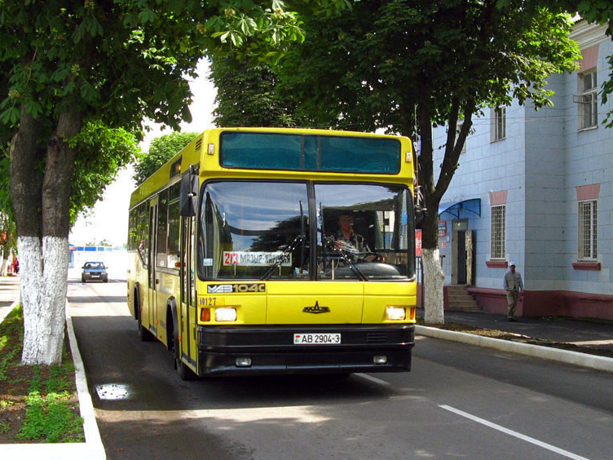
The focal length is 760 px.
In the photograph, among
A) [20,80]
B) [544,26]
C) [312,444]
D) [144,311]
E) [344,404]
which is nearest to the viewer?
[312,444]

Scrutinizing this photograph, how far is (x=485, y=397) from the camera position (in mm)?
9568

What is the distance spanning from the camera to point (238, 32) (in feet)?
30.0

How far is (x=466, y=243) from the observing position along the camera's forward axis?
28.6 metres

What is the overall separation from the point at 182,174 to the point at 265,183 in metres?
1.78

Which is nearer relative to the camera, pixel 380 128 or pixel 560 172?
pixel 380 128

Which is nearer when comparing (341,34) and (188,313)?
(188,313)

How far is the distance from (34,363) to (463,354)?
308 inches

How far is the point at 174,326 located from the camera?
1058 centimetres

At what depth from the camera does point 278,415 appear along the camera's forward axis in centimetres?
833

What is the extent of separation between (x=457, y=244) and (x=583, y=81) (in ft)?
27.9

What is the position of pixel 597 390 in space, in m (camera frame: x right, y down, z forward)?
(3.93, 2.17, 10.52)

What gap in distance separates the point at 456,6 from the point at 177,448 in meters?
13.1

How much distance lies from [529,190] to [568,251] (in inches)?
87.7

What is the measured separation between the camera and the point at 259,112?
31213 millimetres

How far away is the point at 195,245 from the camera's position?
873cm

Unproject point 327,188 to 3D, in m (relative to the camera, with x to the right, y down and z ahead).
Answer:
(0.25, -0.49, 9.11)

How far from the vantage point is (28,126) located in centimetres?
1118

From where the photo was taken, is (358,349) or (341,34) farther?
(341,34)

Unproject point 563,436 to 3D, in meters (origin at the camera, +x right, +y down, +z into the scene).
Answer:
(2.47, 1.99, 7.48)

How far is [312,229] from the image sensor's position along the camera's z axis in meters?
8.89

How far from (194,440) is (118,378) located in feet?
13.7

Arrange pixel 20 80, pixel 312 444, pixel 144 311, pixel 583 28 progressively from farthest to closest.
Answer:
pixel 583 28, pixel 144 311, pixel 20 80, pixel 312 444
